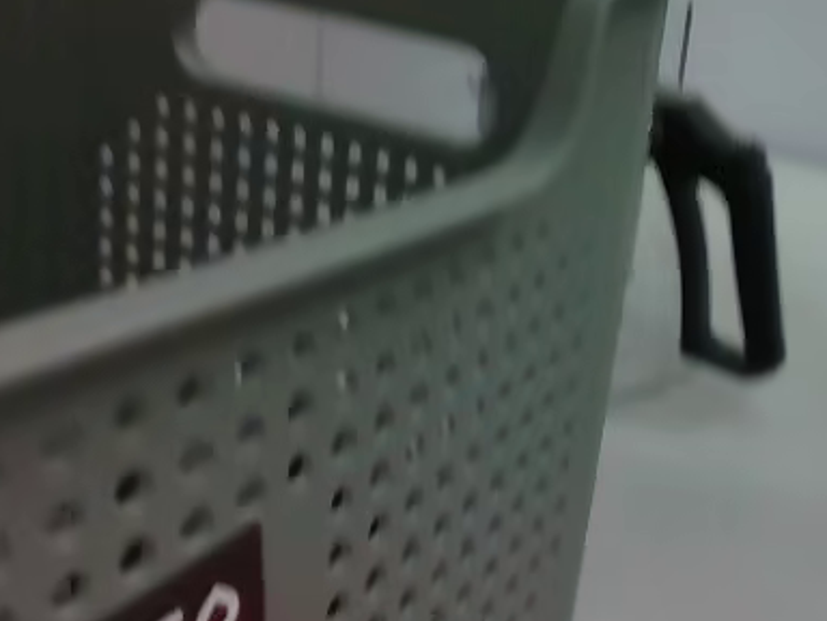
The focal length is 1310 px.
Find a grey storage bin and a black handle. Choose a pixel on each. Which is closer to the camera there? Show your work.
Grey storage bin: at (274, 352), depth ≈ 18.8 cm
Black handle: at (696, 149), depth ≈ 47.4 cm
Depths: 18.8 < 47.4
Closer: grey storage bin
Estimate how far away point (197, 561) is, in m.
0.184
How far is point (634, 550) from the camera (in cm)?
41.2
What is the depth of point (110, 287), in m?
0.417
